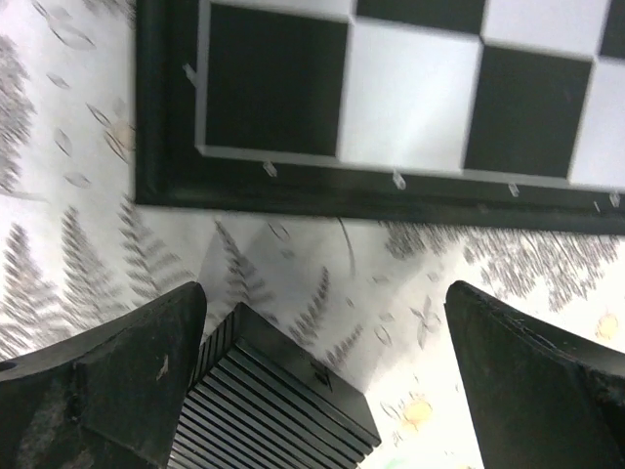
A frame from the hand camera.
- pixel (28,390) z distance from camera (centimetres): 6.4
- pixel (588,353) vs the switch at (276,405) closest: pixel (588,353)
- proximity winner pixel (601,383) vs pixel (516,147): pixel (601,383)
- true distance the switch at (276,405) to pixel (28,390) (centimetres): 8.4
